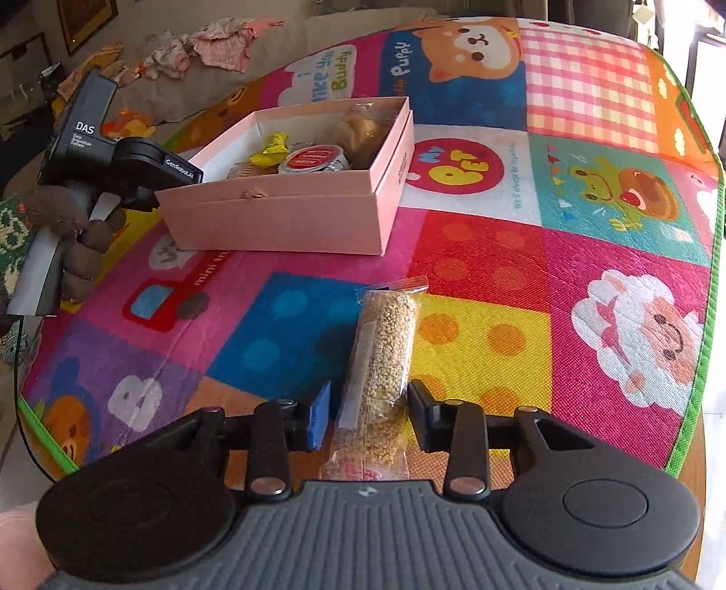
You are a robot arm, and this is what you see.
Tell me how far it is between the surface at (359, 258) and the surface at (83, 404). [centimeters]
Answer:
24.2 cm
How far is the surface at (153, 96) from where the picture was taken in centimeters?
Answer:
112.3 cm
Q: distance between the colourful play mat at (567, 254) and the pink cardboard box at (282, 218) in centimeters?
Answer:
21.8 cm
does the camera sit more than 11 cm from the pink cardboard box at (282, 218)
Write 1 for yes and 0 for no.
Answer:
1
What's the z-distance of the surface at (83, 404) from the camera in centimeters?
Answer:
17.8 cm
